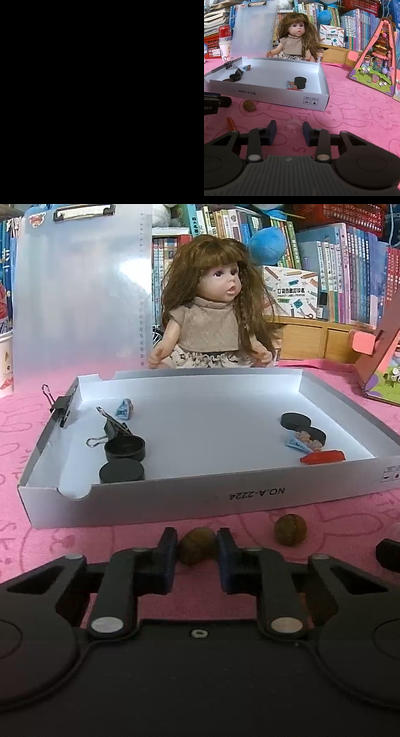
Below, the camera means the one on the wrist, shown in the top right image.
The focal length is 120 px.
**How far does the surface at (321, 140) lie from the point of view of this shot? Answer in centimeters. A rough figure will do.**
About 8 centimeters.

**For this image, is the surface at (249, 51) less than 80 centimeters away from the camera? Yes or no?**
Yes

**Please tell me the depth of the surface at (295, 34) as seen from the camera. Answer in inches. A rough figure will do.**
About 16 inches.

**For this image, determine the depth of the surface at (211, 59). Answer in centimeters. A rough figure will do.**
Roughly 50 centimeters.

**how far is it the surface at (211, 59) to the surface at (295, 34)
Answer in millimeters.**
Somewhere around 507 millimeters.

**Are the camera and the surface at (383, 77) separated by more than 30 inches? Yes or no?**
No

